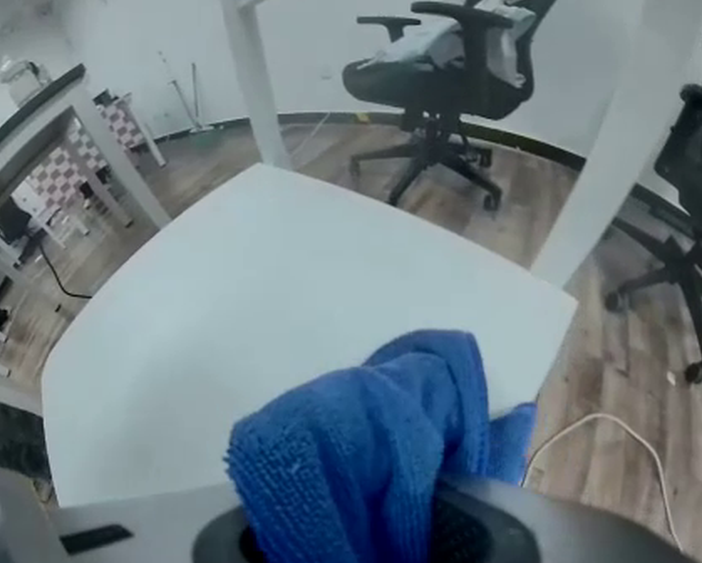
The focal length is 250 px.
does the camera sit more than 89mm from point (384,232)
Yep
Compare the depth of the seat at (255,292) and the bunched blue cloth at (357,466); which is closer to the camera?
The bunched blue cloth
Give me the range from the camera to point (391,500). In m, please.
About 0.058m
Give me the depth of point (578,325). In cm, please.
About 53.5cm
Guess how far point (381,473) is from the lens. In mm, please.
About 61mm
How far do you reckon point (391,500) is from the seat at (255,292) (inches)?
About 6.3in
